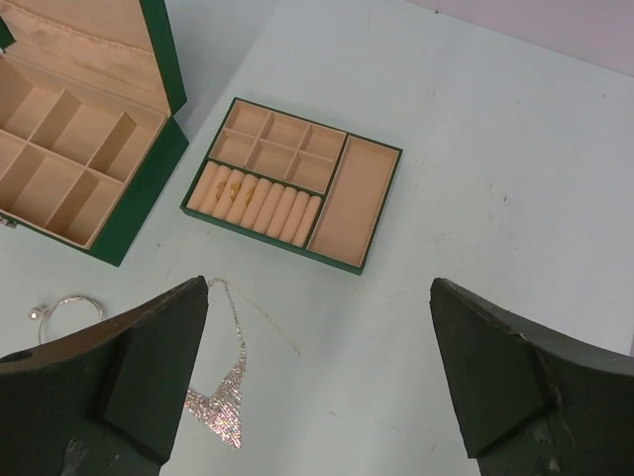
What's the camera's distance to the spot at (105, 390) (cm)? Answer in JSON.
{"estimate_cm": 7.9}
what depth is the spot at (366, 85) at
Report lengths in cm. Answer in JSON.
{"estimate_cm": 50.3}
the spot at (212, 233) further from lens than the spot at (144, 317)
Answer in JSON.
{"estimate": true}
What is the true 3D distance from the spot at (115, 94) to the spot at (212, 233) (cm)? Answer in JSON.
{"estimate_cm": 19.3}
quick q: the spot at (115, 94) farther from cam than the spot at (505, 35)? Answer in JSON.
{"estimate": false}
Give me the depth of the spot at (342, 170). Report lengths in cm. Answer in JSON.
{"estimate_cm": 46.1}
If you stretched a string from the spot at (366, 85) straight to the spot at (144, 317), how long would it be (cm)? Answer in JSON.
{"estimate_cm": 47.2}
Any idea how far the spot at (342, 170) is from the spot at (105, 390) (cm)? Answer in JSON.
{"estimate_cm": 40.5}
